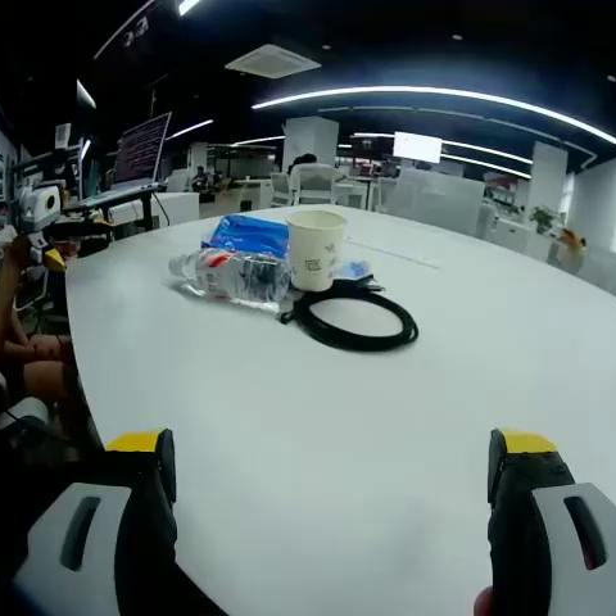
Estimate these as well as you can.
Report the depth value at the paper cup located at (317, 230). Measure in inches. Roughly 11.0 in from the viewpoint.
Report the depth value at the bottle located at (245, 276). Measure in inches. Roughly 12.0 in from the viewpoint.
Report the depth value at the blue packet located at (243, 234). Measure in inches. Roughly 15.2 in from the viewpoint.
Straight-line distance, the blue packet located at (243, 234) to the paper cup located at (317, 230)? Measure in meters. Best guess: 0.160 m.
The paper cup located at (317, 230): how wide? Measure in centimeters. It's about 5.7 cm across.
